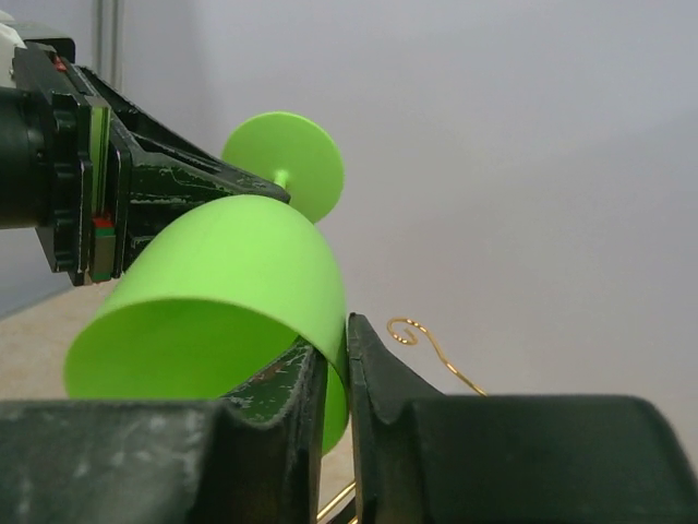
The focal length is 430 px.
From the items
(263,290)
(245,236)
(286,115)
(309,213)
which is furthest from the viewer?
(309,213)

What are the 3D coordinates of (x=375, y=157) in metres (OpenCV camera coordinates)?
(0.039, -0.156, 0.621)

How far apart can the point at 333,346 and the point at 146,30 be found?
0.753m

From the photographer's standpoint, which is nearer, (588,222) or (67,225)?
(67,225)

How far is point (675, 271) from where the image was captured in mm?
532

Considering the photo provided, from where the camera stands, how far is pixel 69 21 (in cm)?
62.1

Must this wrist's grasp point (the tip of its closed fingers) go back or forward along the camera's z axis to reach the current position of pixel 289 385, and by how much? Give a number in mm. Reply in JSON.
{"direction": "back", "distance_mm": 64}

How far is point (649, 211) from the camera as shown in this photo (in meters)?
0.522

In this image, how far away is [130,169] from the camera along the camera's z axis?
0.517ft

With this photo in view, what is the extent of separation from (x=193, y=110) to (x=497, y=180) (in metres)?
0.492

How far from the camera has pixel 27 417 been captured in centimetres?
3.3

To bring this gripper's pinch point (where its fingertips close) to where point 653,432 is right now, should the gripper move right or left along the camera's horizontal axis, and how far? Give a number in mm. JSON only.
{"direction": "right", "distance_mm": 27}

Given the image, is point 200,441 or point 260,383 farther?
point 260,383

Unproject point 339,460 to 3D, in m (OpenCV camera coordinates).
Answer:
(-0.013, 0.269, 0.589)

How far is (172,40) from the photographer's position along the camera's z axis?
667mm

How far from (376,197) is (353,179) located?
0.044 metres

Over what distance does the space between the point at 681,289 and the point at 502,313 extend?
22.1 cm

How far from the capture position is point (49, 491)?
0.030 meters

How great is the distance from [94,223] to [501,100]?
0.514 metres

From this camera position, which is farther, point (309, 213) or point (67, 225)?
point (309, 213)

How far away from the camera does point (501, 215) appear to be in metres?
0.586

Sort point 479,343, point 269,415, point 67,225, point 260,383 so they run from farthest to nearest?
point 479,343, point 67,225, point 260,383, point 269,415

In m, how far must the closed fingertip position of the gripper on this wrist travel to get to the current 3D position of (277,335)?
0.024

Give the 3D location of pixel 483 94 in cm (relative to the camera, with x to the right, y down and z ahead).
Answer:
(17.3, -21.9, 54.4)

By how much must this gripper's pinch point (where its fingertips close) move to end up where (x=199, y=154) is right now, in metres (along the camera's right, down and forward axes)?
(-0.071, -0.076, 0.064)

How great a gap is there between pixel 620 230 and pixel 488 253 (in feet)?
0.542

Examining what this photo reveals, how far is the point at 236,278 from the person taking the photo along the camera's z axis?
0.385ft
